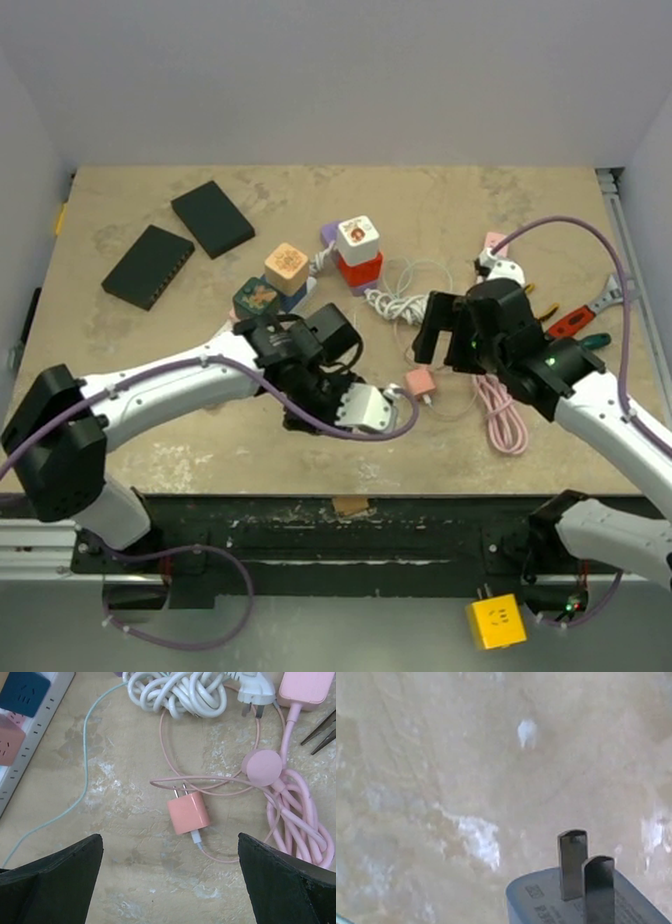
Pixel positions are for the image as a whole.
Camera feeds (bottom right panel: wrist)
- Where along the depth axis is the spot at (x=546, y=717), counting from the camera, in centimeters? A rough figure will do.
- 20 cm
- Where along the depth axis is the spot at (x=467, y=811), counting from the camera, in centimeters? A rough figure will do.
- 22 cm
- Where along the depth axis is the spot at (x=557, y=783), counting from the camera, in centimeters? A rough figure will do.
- 21 cm
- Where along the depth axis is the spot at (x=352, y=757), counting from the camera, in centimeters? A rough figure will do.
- 23 cm
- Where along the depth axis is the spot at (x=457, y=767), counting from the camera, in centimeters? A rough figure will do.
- 22 cm
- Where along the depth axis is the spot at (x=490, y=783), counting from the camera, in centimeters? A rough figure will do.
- 22 cm
